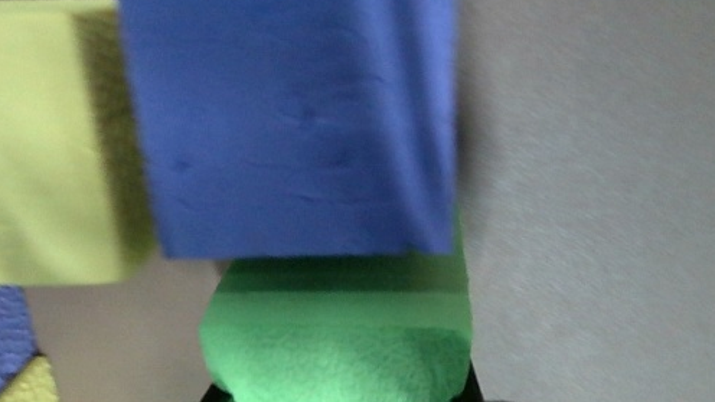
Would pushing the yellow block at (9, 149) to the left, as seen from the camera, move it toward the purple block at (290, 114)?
No
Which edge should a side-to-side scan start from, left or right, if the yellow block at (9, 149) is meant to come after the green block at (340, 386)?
Right
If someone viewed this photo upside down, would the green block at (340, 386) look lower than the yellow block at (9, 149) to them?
No
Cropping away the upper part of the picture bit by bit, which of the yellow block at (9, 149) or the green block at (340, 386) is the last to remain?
The green block
